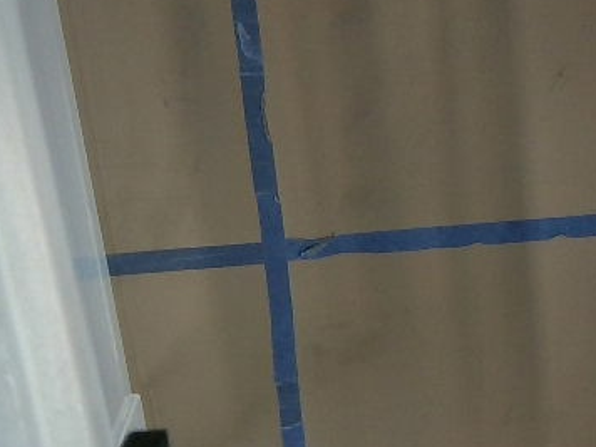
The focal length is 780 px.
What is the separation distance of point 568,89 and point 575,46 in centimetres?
1.8

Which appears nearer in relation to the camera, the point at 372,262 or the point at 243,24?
the point at 243,24

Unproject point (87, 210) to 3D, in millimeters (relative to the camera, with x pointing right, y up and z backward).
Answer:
(-87, 6, -330)

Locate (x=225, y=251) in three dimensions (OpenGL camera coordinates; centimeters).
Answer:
(-3.1, -1.2, -33.5)

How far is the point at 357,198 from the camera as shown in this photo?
325 millimetres

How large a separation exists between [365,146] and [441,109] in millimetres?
34

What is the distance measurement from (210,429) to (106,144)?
0.138 m

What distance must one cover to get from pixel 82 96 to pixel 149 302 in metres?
0.093

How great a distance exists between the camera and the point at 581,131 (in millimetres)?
311

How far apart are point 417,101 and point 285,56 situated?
56 mm

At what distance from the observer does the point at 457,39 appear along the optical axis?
301mm

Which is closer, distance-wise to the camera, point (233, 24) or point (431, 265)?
point (233, 24)

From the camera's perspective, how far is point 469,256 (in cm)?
33.1

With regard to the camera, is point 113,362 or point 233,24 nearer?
point 233,24

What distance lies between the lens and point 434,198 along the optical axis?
0.324m

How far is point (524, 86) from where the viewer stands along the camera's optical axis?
0.306 meters

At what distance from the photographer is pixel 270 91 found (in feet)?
1.022

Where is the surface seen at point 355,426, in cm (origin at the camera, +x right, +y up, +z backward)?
(2.7, -9.2, -36.1)

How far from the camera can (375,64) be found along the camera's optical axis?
1.004ft

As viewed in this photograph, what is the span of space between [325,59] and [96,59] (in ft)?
0.299

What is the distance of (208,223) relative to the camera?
33.1cm
